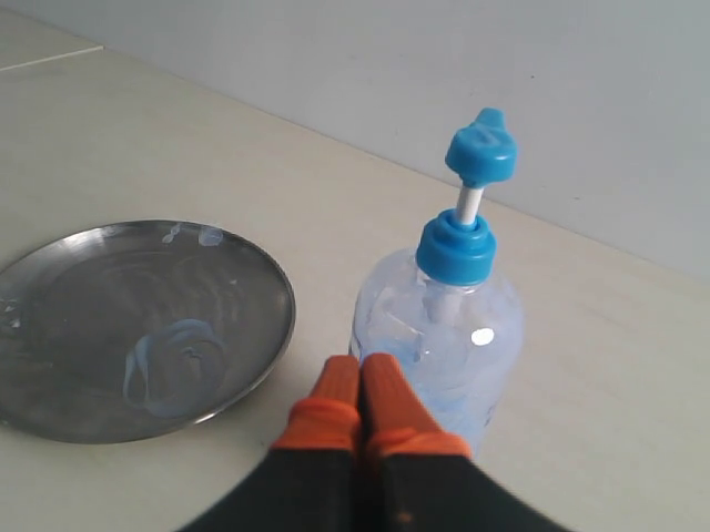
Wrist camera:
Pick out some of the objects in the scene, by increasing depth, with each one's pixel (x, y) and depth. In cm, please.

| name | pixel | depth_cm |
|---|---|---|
| clear blue pump bottle | [454, 325] | 25.8 |
| dark metal plate | [137, 330] | 47.1 |

